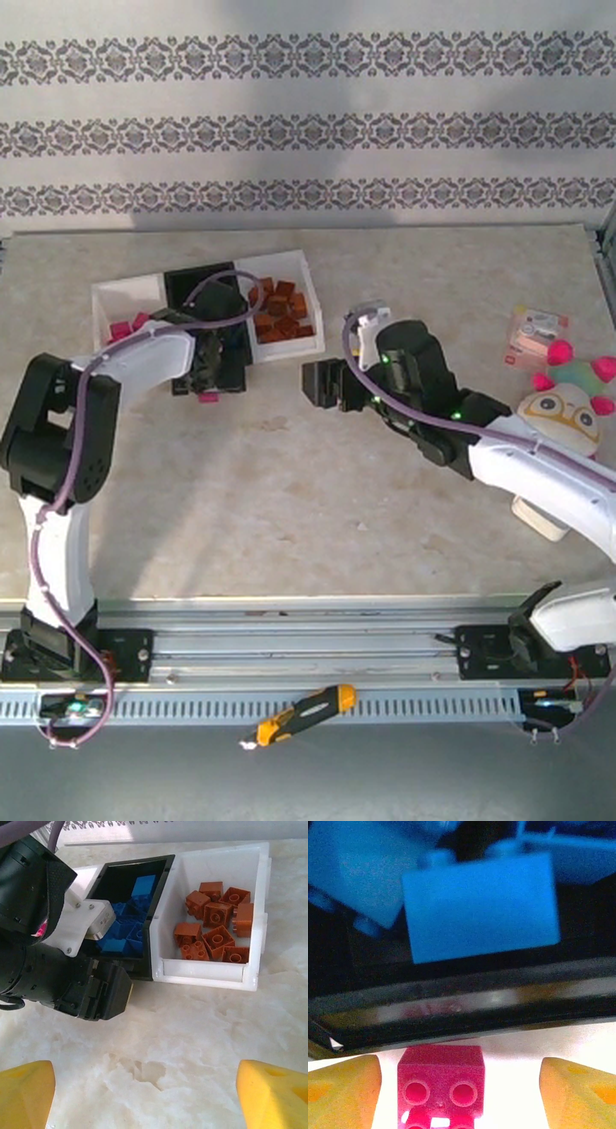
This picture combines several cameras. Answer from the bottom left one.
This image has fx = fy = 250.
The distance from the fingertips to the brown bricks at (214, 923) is 0.286 m.
